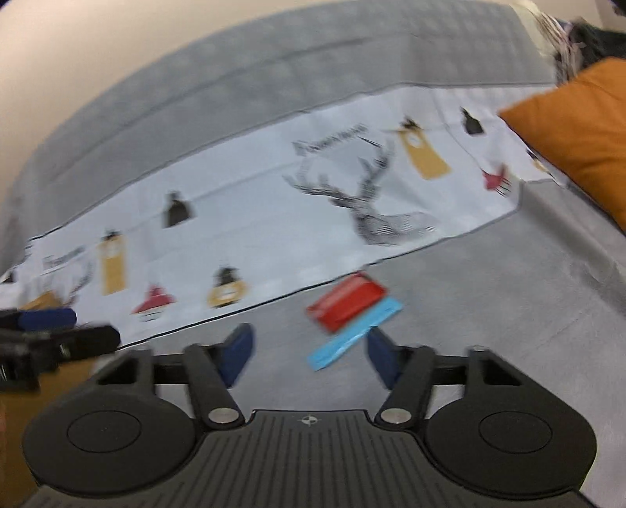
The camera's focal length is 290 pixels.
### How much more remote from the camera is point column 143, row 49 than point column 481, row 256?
18.9 centimetres more distance.

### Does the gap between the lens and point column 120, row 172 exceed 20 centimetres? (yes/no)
yes

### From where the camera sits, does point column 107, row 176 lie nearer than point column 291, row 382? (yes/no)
no

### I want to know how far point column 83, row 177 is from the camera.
About 47.7 centimetres from the camera.

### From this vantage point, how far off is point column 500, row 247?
The camera is 32.3 centimetres from point column 500, row 247.

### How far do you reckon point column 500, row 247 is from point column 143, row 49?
That's roughly 88.7 centimetres.

